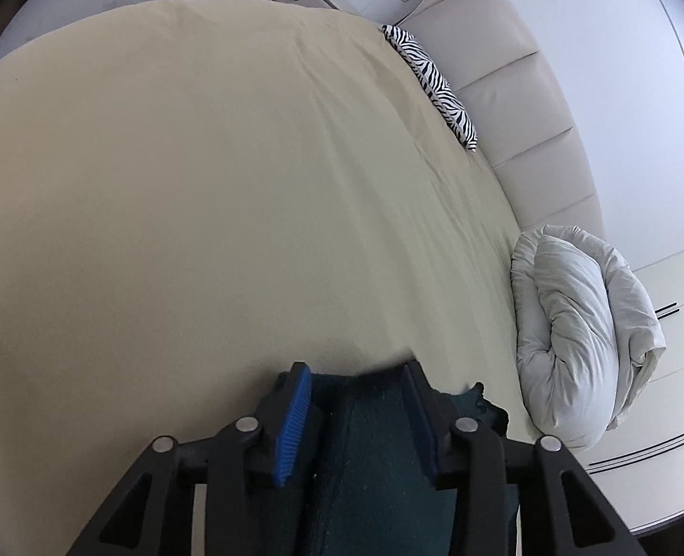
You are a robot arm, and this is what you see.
* **the dark teal garment at 374,464 depth value:** 14 centimetres
* **nearer item, the surface at 488,351 vs the zebra-print pillow at 436,87:** The surface at 488,351
* **the cream bed sheet at 212,177 range from camera:** 14 centimetres
* **closer to camera (the padded headboard at 508,77 vs the surface at 326,135):** The surface at 326,135
